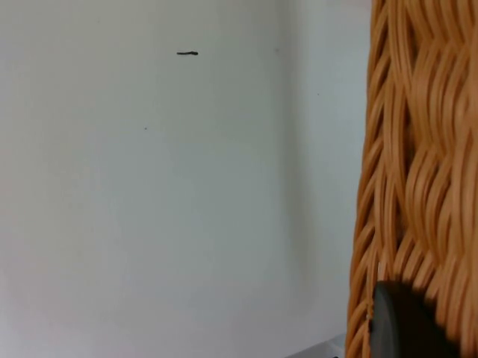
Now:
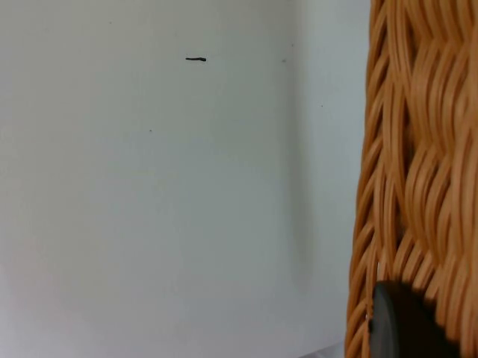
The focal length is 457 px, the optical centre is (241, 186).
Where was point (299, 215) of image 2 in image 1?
[300, 206]
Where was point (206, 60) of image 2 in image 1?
[198, 53]
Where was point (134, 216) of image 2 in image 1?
[133, 215]
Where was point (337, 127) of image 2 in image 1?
[335, 115]
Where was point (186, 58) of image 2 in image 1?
[177, 53]
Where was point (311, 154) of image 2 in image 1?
[309, 144]
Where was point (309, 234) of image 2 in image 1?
[311, 225]
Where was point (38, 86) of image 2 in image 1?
[29, 88]
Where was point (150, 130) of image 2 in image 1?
[145, 128]
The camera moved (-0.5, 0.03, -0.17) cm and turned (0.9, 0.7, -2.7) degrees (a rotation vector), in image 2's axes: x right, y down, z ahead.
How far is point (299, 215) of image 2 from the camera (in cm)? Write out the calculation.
Match in image 1: (300, 206)
Lens distortion: small
Corrected for the turn = (300, 206) rotated by (-0.9, -0.7, 2.7) degrees = (293, 216)
Shift in x = 293 - 299 = -6 px, too small to triangulate
Depth ≈ 36.2 cm
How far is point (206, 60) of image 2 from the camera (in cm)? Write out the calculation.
Match in image 1: (198, 53)
Lens distortion: small
Corrected for the turn = (198, 53) rotated by (-0.9, -0.7, 2.7) degrees = (199, 59)
Shift in x = 199 - 206 = -7 px, too small to triangulate
Depth ≈ 31.4 cm
